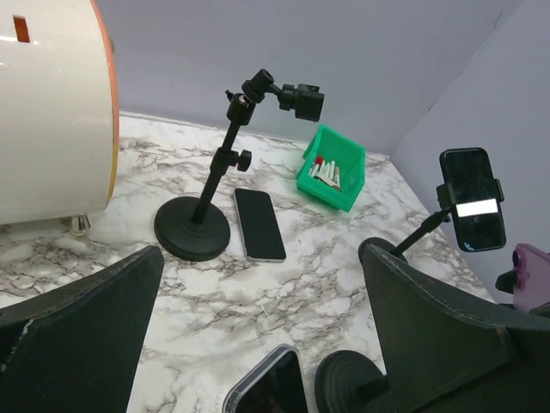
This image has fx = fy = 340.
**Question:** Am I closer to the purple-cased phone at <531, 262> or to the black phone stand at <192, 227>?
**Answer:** purple-cased phone

